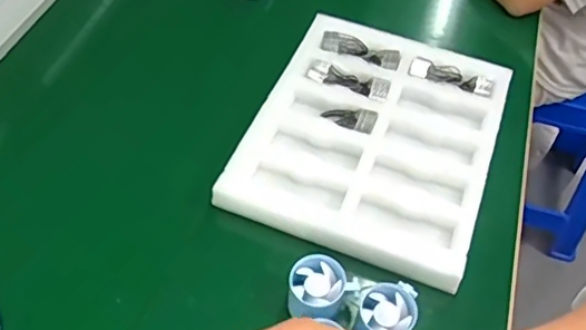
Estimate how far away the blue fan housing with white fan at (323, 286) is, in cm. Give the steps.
Endpoints: (288, 286), (360, 286)
Physical size ≈ 7.1 cm
Size in pixels = 360 − 288 = 72 px
Focal length ≈ 620 px
Distance from the camera = focal length × physical size / size in pixels = 620 × 7.1 / 72 = 61.1 cm
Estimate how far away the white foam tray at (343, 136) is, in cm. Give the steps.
Endpoints: (214, 182), (463, 274)
Physical size ≈ 32.0 cm
Size in pixels = √((463 − 214)² + (274 − 182)²) = 265 px
Distance from the camera = focal length × physical size / size in pixels = 620 × 32.0 / 265 = 74.9 cm
